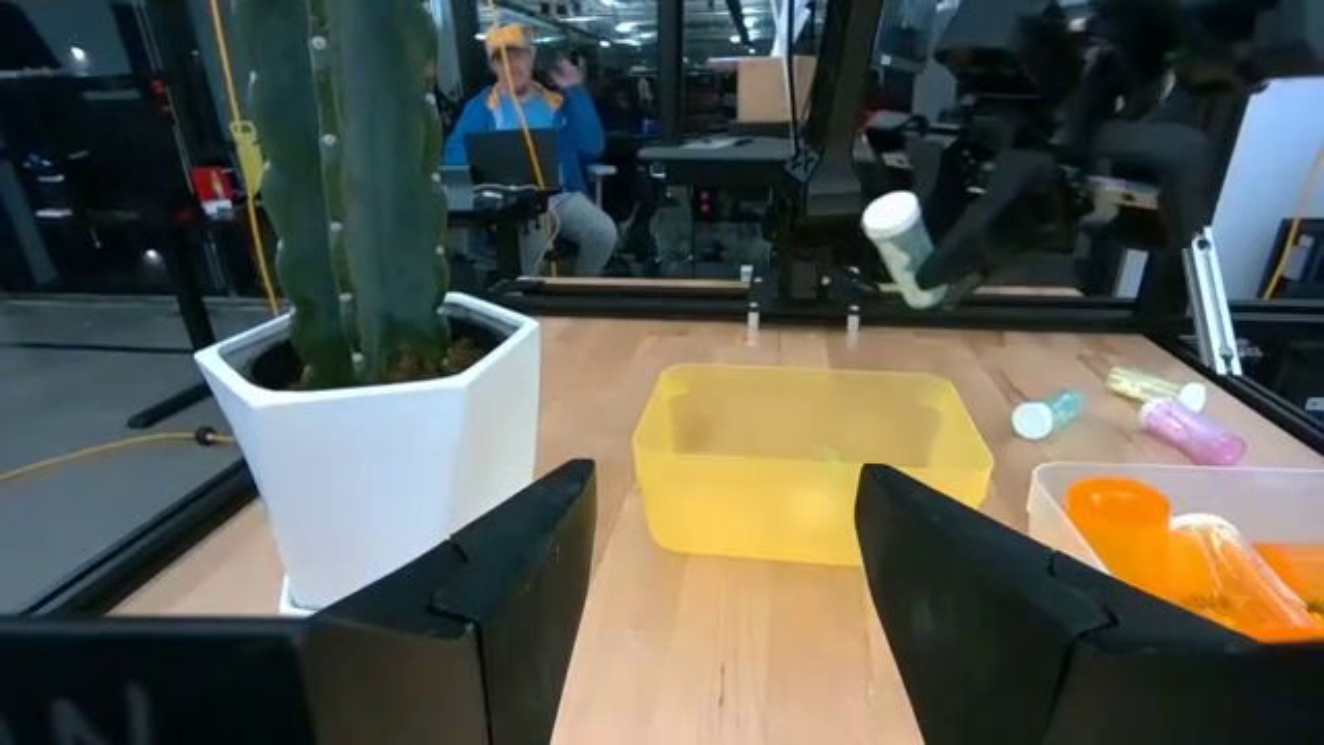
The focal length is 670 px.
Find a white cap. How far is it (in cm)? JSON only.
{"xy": [894, 210], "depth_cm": 34.4}
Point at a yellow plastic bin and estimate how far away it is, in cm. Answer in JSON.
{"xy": [756, 435], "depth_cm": 47.4}
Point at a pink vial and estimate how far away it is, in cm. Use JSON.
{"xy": [1184, 427], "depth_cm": 46.6}
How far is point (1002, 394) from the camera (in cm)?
56.3
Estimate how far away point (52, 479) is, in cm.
210.1
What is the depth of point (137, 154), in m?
1.988
